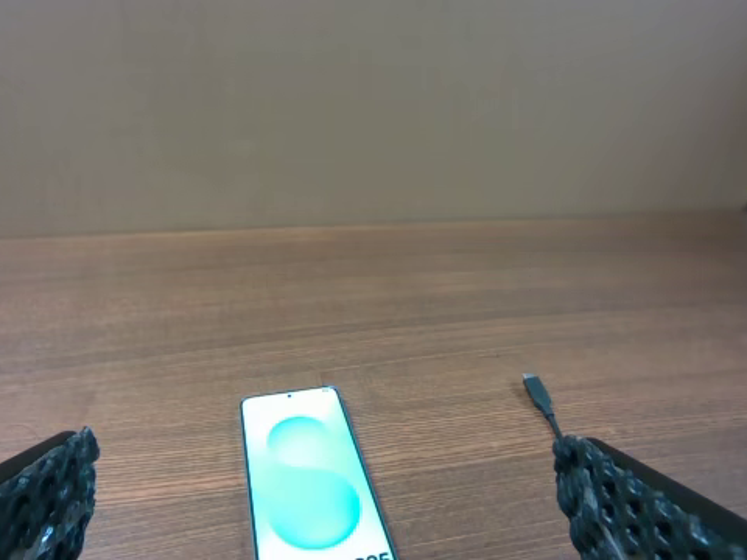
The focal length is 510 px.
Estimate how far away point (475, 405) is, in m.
0.364
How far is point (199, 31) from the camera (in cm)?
50.3
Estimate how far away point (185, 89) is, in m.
0.527
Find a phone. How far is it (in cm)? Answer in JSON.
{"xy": [315, 507], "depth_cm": 27.6}
